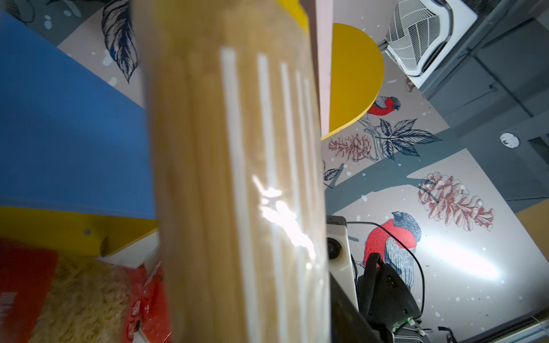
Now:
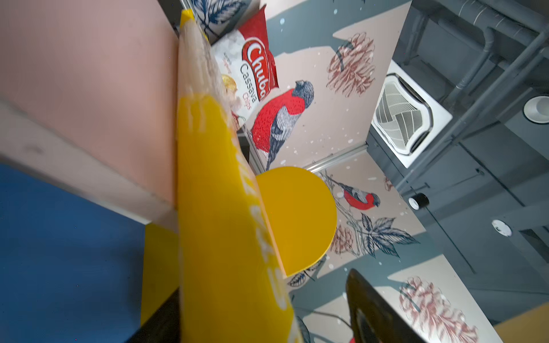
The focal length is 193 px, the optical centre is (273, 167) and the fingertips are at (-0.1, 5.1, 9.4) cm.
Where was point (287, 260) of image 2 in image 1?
[333, 112]
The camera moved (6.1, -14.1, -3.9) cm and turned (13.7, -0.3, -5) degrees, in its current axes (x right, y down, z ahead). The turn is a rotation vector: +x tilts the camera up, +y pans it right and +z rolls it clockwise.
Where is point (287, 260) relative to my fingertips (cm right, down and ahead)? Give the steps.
In image 1: (333, 112)
Lens distortion: small, but non-square pixels can throw off triangulation
Depth ≈ 33.7 cm
Right of the camera ≈ 2.5 cm
Down from the camera ≈ 15.2 cm
From the fingertips = (right, down, depth) - fingertips = (2.5, 15.2, 33.7) - (-0.1, 5.1, 9.4) = (2.6, 10.1, 24.3) cm
Between the fingers? no
